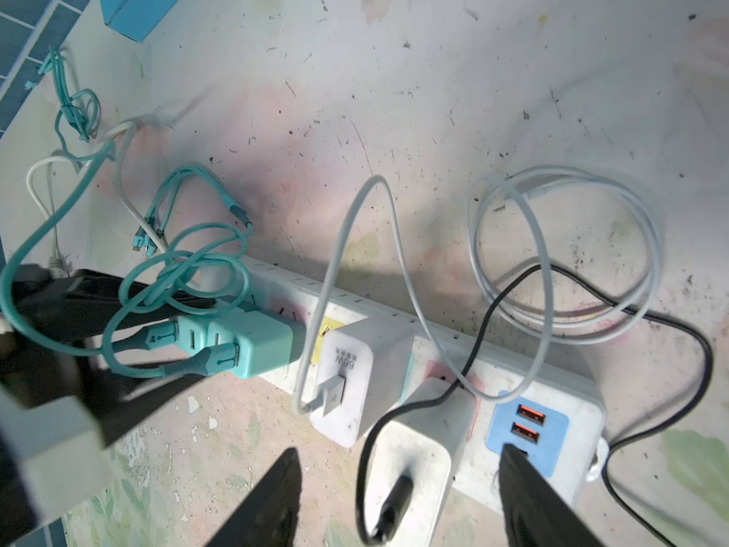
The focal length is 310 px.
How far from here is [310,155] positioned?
24.9 centimetres

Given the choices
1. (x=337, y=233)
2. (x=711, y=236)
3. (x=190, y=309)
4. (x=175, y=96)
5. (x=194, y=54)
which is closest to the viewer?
(x=711, y=236)

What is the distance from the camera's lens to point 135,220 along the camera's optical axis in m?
0.39

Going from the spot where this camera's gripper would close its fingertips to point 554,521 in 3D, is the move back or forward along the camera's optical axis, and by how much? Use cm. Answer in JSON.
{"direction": "back", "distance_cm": 3.3}

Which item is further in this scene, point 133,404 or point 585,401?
point 133,404

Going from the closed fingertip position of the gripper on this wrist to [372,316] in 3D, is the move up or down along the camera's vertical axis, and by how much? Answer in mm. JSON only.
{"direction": "up", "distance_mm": 29}

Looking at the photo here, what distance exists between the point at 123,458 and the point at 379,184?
51.2 centimetres

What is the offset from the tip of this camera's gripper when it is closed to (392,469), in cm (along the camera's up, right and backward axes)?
(-2.0, 0.2, -2.8)

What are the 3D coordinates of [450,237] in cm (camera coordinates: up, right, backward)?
(2.1, 5.7, -19.5)

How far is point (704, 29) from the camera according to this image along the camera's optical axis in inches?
5.07

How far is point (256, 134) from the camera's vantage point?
0.915 ft

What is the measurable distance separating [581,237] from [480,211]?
0.183ft

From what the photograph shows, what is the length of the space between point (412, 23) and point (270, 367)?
0.735 ft

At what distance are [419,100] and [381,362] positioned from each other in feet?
0.52

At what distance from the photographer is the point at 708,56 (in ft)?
0.42

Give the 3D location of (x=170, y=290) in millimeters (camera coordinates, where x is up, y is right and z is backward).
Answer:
(-10, -118, -201)

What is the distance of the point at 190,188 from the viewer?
331 millimetres

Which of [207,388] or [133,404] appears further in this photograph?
[207,388]

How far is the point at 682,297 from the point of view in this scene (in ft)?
0.45

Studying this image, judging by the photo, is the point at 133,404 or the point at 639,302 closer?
the point at 639,302

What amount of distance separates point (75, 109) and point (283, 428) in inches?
17.92

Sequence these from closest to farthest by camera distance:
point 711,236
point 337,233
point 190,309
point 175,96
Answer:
point 711,236, point 190,309, point 337,233, point 175,96

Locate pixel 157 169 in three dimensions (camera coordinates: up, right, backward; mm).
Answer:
(104, -221, -359)

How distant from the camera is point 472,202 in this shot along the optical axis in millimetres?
186

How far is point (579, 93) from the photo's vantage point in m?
0.15

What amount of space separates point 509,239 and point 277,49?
23.2 centimetres

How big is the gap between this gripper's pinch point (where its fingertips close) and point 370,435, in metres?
0.03
